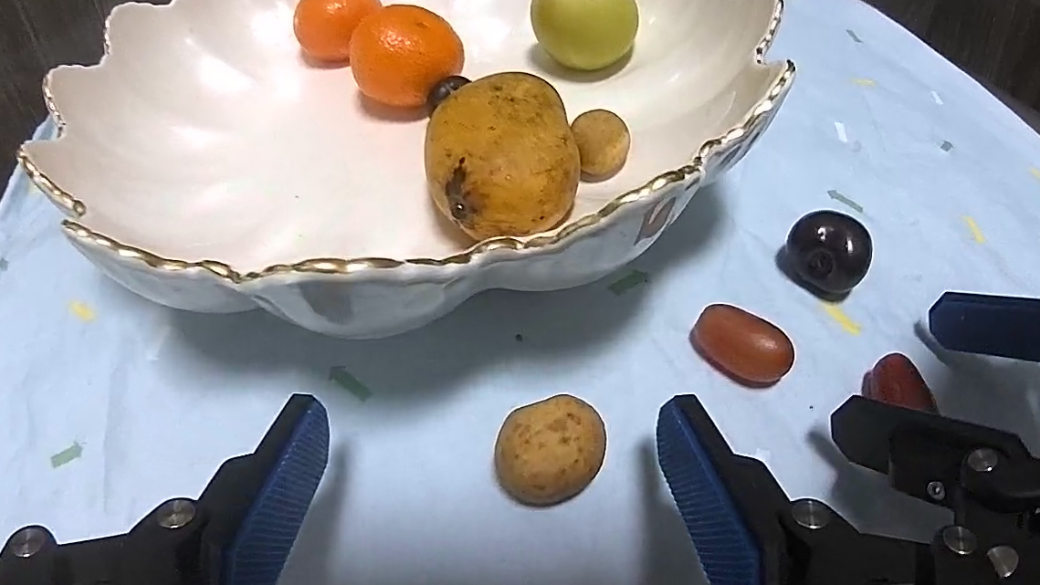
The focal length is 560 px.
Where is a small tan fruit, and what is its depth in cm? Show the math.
Position in the image: (550, 449)
Endpoints: (494, 471), (606, 432)
Apparent span = √((606 − 494)² + (471 − 432)²) = 119 px
True span ≈ 2.7 cm
Depth = focal length × true span / apparent span = 560 × 2.7 / 119 = 12.7 cm
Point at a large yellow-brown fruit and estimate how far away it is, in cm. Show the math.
Position in the image: (504, 157)
Endpoints: (426, 172), (576, 141)
Apparent span = √((576 − 426)² + (172 − 141)²) = 153 px
True span ≈ 4.5 cm
Depth = focal length × true span / apparent span = 560 × 4.5 / 153 = 16.5 cm
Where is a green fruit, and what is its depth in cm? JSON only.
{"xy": [583, 15], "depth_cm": 21.4}
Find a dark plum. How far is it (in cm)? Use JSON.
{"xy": [828, 250], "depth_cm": 15.2}
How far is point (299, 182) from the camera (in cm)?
20.3
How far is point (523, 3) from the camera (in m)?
0.28
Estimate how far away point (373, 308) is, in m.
0.11
